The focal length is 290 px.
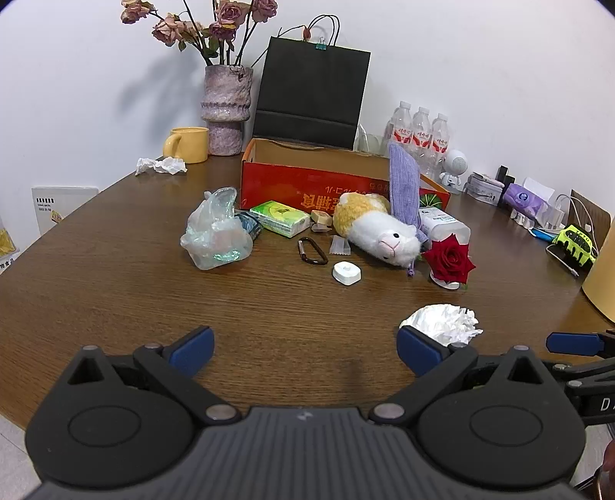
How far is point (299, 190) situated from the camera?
15.58 inches

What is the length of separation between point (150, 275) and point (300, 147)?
0.435m

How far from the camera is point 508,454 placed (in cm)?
3.6

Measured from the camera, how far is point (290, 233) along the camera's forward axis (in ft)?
1.135

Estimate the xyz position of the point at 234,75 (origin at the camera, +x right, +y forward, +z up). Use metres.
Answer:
(-0.174, 0.580, 0.444)

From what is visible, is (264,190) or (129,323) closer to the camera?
(129,323)

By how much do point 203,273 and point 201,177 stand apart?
0.320m

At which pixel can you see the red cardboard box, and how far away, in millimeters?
(308,185), 393 millimeters

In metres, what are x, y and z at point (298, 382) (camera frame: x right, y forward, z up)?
(-0.005, 0.181, -0.084)

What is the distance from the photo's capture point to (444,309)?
0.217 m

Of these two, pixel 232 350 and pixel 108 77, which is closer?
pixel 232 350

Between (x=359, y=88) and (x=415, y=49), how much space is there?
278 millimetres

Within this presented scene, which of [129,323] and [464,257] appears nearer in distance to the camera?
[129,323]

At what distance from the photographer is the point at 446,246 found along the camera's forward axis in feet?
0.989

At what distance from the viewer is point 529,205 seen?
24.82 inches

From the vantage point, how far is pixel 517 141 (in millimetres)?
767

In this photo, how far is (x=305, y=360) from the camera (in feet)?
0.651

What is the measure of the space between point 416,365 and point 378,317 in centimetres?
13.8
